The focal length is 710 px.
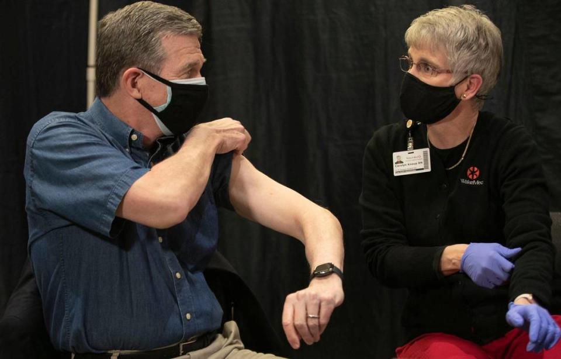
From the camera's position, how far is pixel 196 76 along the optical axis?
85.4 inches

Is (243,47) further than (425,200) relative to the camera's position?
Yes

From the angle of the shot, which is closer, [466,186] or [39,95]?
[466,186]

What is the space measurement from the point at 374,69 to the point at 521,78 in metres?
0.65

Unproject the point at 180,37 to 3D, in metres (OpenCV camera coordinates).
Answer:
(-0.30, -0.42, 2.12)

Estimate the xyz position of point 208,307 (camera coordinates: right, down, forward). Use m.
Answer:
(-0.21, 0.37, 2.06)

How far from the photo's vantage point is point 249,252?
321 centimetres

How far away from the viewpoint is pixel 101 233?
1.90 m

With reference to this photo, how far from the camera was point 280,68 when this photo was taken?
3207 mm

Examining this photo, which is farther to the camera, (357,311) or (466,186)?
(357,311)

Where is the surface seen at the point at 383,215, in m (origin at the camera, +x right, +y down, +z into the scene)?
(0.36, 0.13, 2.48)

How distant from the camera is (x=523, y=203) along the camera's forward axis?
2.28 metres

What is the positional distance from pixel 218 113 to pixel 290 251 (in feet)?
2.31

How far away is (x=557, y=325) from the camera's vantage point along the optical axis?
2.05m

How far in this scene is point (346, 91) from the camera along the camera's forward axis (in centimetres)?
320

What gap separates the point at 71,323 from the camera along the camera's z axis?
1.92 metres

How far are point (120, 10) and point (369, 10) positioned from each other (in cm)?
140

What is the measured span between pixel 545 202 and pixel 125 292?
1.36 meters

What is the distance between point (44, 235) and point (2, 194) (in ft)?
3.69

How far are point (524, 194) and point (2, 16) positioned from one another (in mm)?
2186

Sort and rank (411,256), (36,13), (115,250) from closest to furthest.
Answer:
1. (115,250)
2. (411,256)
3. (36,13)

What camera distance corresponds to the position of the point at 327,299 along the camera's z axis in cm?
177

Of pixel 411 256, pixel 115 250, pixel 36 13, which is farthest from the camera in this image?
pixel 36 13
